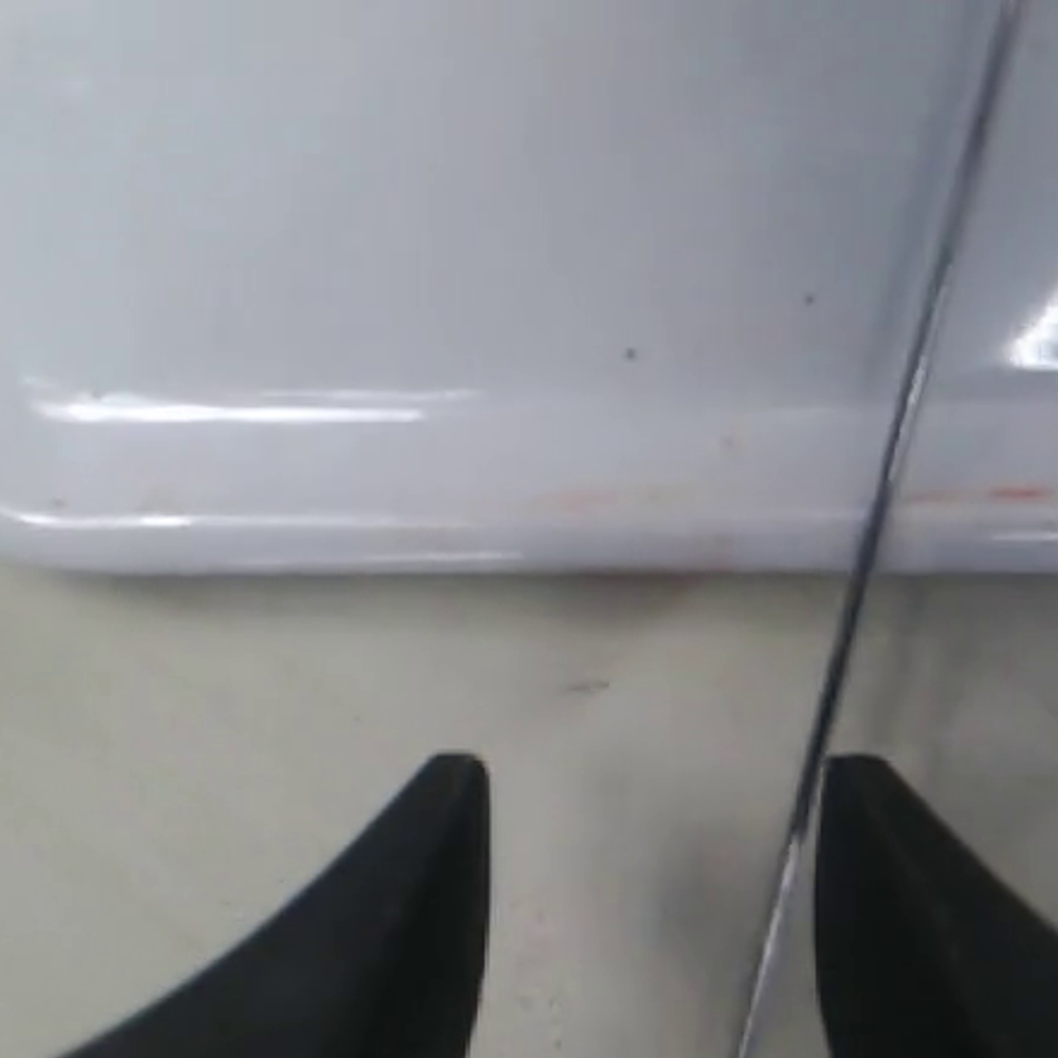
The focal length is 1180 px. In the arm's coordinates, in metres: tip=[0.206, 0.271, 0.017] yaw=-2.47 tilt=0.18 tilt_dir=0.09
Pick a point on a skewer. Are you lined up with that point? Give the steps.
Skewer: pixel (857, 576)
Where the gripper would land: (687, 733)
Gap right in the image ≈ 0.019 m
Gap up in the image ≈ 0.021 m
Image right, in the arm's axes = (cos(yaw), sin(yaw)) = (cos(-2.47), sin(-2.47)) = (-0.783, -0.622)
Image up, in the arm's axes = (-sin(yaw), cos(yaw)) = (0.622, -0.783)
Move = gap right * image right + gap up * image up = 0.019 * (-0.783, -0.622) + 0.021 * (0.622, -0.783) = (-0.002, -0.028) m
Target = tip + move = (0.206, 0.271) + (-0.002, -0.028) = (0.204, 0.243) m
Distance to move = sqrt((-0.002)^2 + (-0.028)^2) = 0.028 m
Lined up (within 0.02 m)? 0.028 >= 0.02, so no
